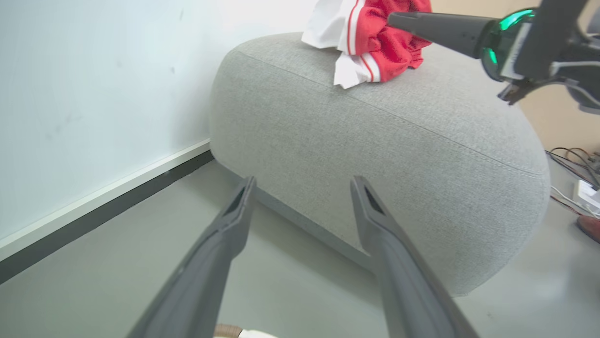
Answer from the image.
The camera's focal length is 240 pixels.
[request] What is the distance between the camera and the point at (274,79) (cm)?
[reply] 36.2 centimetres.
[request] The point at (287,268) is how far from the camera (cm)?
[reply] 44.2 centimetres.
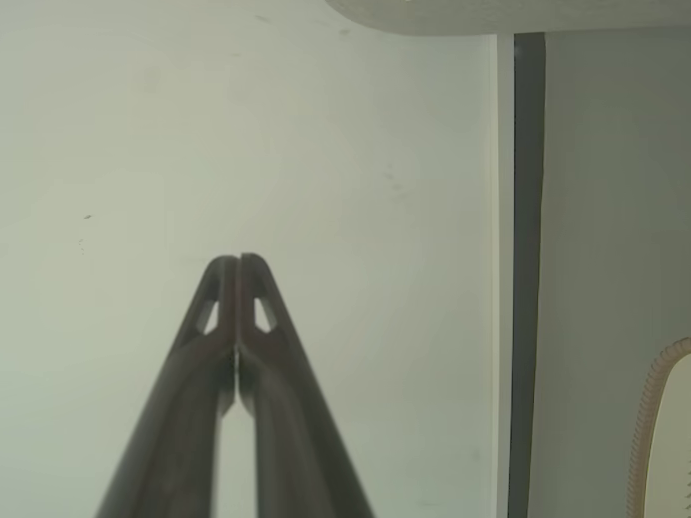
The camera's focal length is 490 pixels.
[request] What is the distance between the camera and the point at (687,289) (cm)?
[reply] 54.2 centimetres.
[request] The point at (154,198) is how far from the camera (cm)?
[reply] 54.3 centimetres.
